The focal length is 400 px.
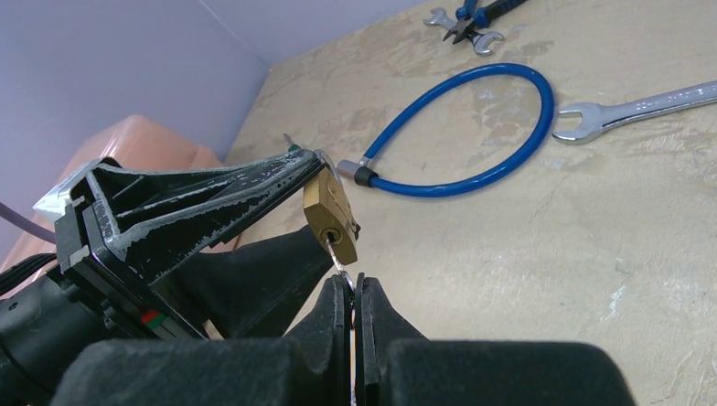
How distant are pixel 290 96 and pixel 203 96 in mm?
185

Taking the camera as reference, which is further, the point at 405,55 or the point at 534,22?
the point at 405,55

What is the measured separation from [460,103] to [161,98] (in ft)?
1.829

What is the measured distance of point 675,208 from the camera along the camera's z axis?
0.286 metres

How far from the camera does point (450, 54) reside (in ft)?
1.755

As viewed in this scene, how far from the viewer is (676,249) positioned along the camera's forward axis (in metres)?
0.273

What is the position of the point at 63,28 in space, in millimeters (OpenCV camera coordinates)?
(-464, -274, 624)

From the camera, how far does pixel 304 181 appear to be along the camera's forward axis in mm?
164

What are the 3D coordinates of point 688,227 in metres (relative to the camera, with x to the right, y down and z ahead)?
(0.233, 0.017, 0.275)

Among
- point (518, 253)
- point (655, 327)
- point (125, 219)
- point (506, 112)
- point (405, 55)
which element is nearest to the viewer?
point (125, 219)

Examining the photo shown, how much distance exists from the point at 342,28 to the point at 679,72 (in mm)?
565

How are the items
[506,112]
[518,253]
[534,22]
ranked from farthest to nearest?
[534,22], [506,112], [518,253]

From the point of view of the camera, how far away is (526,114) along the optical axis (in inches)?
16.13

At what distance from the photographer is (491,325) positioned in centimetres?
32.2

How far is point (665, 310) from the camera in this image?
0.259m

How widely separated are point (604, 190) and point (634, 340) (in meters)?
0.121

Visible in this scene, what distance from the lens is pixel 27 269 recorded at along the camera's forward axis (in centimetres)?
18.8

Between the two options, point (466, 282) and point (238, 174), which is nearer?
point (238, 174)

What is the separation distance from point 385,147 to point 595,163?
0.813 ft

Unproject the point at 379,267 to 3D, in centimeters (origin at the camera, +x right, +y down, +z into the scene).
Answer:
(2.3, 6.9, 42.2)

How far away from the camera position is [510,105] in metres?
0.428

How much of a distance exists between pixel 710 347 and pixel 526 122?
0.242m

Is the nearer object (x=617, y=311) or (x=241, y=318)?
(x=241, y=318)
